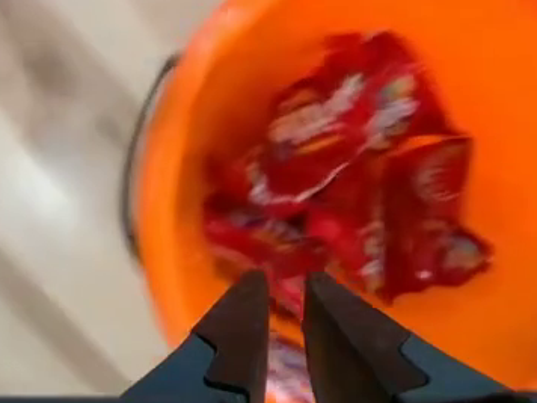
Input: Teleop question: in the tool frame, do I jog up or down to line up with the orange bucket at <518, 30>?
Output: Up.
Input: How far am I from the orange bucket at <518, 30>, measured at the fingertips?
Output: Around 12.3 centimetres.
